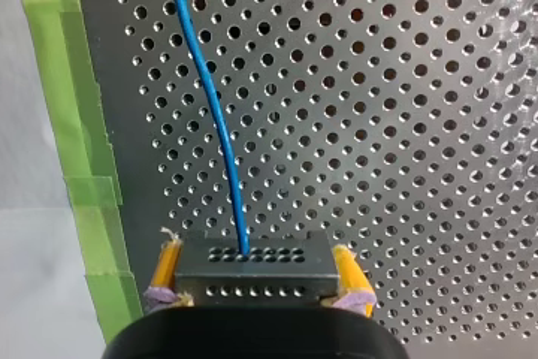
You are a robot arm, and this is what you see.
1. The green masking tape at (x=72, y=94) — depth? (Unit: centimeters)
32.8 centimeters.
